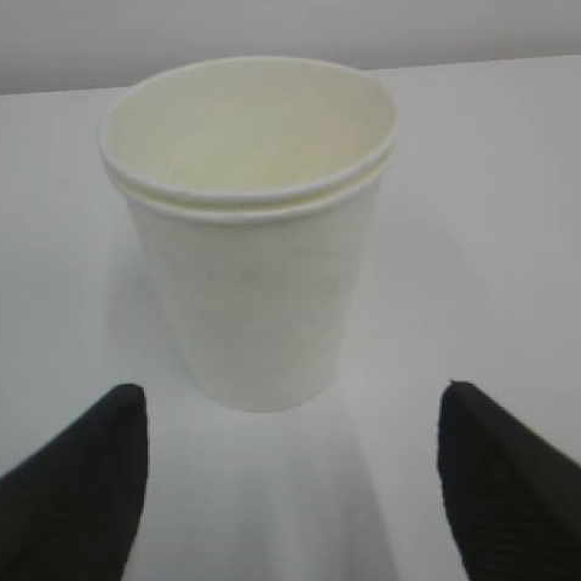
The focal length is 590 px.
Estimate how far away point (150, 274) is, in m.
0.228
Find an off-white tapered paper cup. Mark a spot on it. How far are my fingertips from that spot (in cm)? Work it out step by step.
Where the fingertips would meet: at (295, 446), depth ≈ 12.0 cm
Off-white tapered paper cup: at (246, 162), depth ≈ 18.1 cm
Ahead = object depth − fingertip depth = 18.1 − 12.0 = 6.1 cm
Right of the fingertips ≈ -1.4 cm
Down from the fingertips ≈ -6.8 cm
Total distance = √(ahead² + right² + down²) = √(6.1² + (-1.4)² + (-6.8)²) = 9.2 cm
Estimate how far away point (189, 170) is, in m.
0.167
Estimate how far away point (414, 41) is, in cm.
39.7
